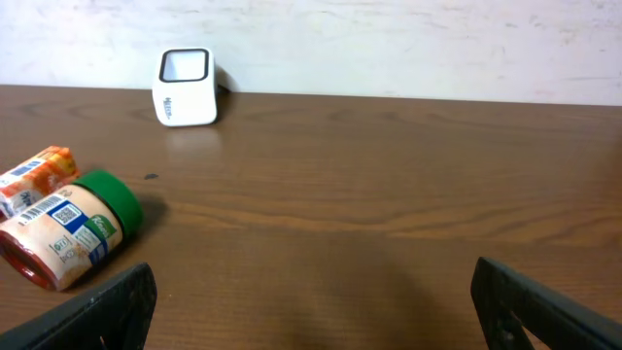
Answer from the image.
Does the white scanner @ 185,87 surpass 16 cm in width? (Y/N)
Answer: N
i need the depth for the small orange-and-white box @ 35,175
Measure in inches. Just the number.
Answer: 11.9
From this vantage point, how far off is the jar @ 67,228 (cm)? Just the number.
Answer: 23.2
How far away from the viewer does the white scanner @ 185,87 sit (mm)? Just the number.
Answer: 441
